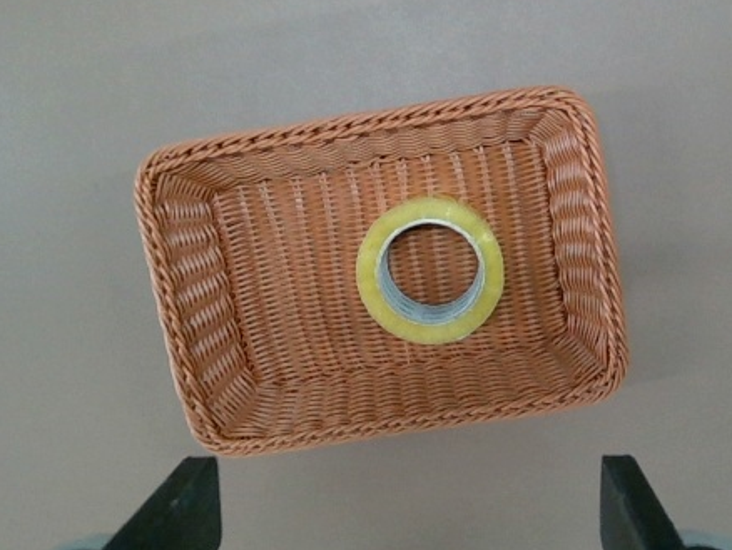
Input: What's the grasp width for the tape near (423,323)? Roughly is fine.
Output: about 4 inches
